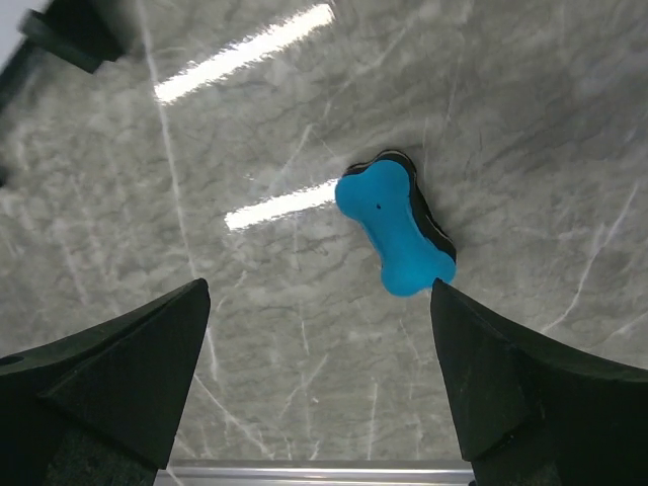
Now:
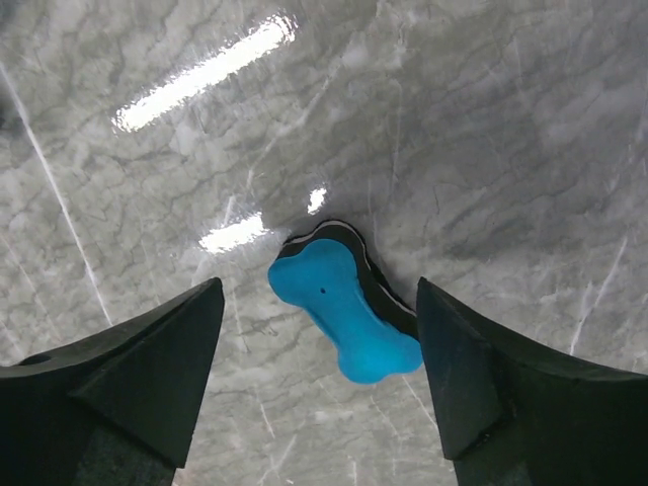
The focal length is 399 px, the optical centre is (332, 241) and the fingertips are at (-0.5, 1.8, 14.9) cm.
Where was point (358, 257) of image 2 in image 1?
[412, 179]
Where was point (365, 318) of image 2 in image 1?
[411, 233]
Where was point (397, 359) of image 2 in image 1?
[433, 273]
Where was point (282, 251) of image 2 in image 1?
[346, 174]
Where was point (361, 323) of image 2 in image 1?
[407, 238]
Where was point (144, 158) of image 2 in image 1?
[241, 86]
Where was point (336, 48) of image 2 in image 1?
[415, 2]
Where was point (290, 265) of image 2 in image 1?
[353, 182]
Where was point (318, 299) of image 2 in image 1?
[373, 214]
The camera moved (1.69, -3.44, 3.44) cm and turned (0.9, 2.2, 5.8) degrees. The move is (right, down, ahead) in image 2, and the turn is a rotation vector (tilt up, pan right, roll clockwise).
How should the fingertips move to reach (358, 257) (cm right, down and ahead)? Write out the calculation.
Same point in image 1: (412, 179)
Lens distortion: small
Corrected for the turn = (412, 179) rotated by (-0.9, -2.2, -5.8) degrees = (390, 179)
Disparity in y = 179 - 257 = -78 px
Pixels from centre = 179 - 241 = -62 px
Depth = (focal length × move down - pixels from centre × move ahead) / disparity = (399 × (-3.44) - (-62) × 3.44) / (-78) = (-1372.56 - (-213.28)) / (-78) = -1159.28 / (-78) = 14.9 cm
Right of the camera = (x - centre x) × depth / focal length = (358 - 332) × 14.9 / 399 = 1.0 cm
Down from the camera = (y - centre y) × depth / focal length = (257 - 241) × 14.9 / 399 = 0.6 cm
From the fingertips = (right, down, depth) - fingertips = (1.0, 0.6, 14.9) - (-0.5, 1.8, 14.9) = (1.5, -1.2, 0.0) cm
Between the fingers? maybe
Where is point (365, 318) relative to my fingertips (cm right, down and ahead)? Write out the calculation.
Same point in image 1: (411, 233)
Lens distortion: small
Corrected for the turn = (411, 233) rotated by (-0.9, -2.2, -5.8) degrees = (394, 232)
Disparity in y = 232 - 318 = -86 px
Pixels from centre = 232 - 241 = -9 px
Depth = (focal length × move down - pixels from centre × move ahead) / disparity = (399 × (-3.44) - (-9) × 3.44) / (-86) = (-1372.56 - (-30.96)) / (-86) = -1341.6 / (-86) = 15.6 cm
Right of the camera = (x - centre x) × depth / focal length = (365 - 332) × 15.6 / 399 = 1.3 cm
Down from the camera = (y - centre y) × depth / focal length = (318 - 241) × 15.6 / 399 = 3.0 cm
From the fingertips = (right, down, depth) - fingertips = (1.3, 3.0, 15.6) - (-0.5, 1.8, 14.9) = (1.8, 1.2, 0.7) cm
Between the fingers? maybe
